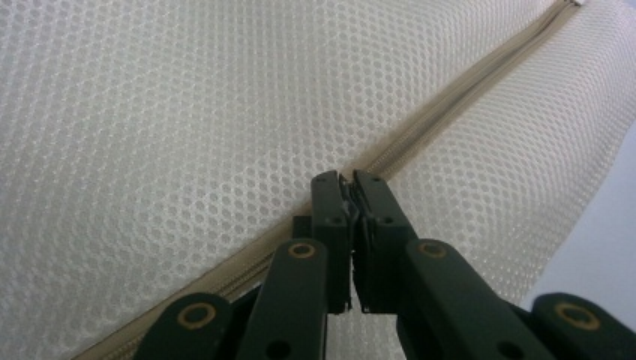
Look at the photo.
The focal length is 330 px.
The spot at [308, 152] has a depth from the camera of 11.7 cm.
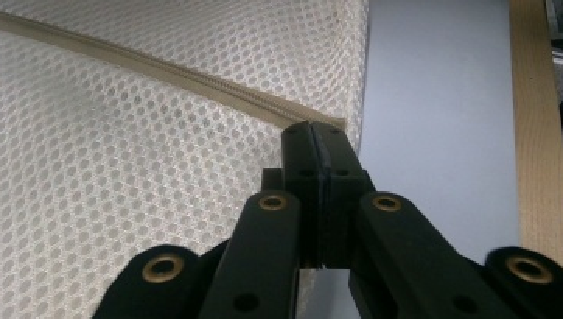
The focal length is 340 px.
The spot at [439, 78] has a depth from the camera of 13.8 cm.
